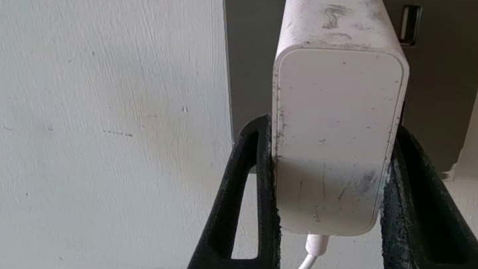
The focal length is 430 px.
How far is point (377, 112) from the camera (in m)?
0.11
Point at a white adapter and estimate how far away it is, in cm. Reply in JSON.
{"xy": [336, 125], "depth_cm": 10.9}
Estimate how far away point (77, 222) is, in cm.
22.1
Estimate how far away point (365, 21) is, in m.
0.11
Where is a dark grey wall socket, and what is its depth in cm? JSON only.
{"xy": [459, 38], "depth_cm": 14.7}
